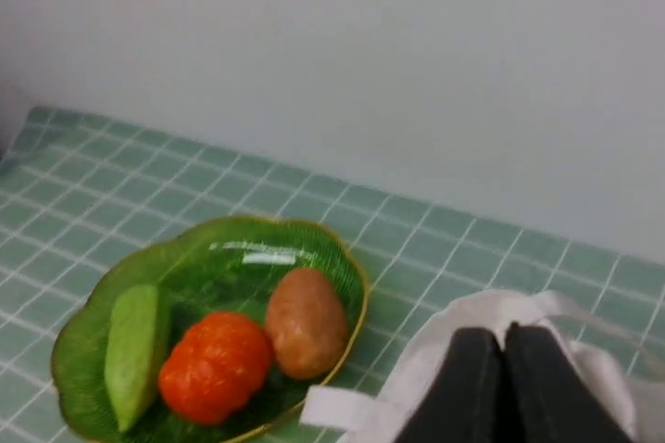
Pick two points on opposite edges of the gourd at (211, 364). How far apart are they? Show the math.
Actual size ≈ 5.9 cm
Edges: (181, 340), (250, 395)
Size in the image = √((250 - 181)² + (395 - 340)²) = 88 px
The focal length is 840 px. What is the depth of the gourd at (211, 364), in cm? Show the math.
Distance = focal length × actual size / size in the image = 840 × 5.9 / 88 = 56.3 cm
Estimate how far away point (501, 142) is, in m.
0.64
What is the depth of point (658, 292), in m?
0.64
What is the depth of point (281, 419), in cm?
54.5
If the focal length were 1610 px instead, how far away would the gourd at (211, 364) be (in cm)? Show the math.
Distance = focal length × actual size / size in the image = 1610 × 5.9 / 88 = 107.9 cm
